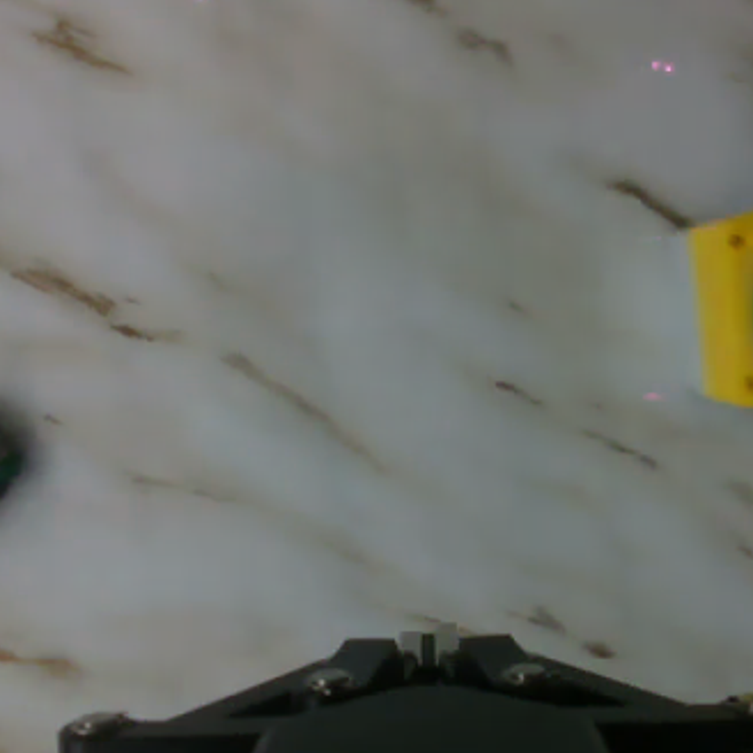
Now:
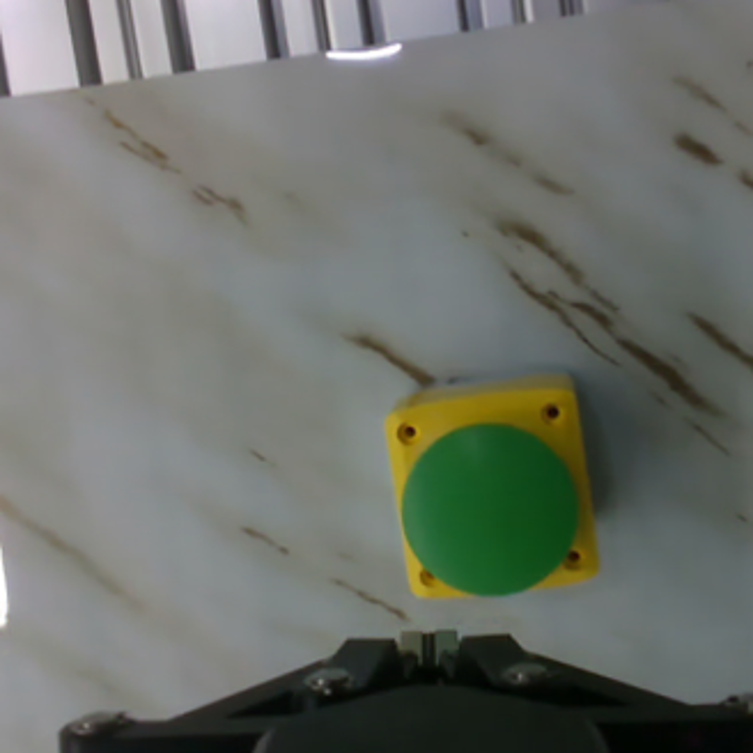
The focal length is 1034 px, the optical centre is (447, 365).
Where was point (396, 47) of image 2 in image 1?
out of view
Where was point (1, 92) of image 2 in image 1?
out of view
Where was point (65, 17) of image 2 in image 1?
out of view
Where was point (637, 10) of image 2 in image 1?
out of view
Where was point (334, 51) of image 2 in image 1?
out of view
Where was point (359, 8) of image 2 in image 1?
out of view
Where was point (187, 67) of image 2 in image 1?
out of view
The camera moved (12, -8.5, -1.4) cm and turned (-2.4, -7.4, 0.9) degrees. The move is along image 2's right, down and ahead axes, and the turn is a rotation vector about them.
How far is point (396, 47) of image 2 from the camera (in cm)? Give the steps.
Match in image 1: out of view, so can't triangulate
Depth by eye ~ 41.8 cm
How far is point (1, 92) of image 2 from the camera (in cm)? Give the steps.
Match in image 1: out of view, so can't triangulate
Depth by eye ~ 43.7 cm
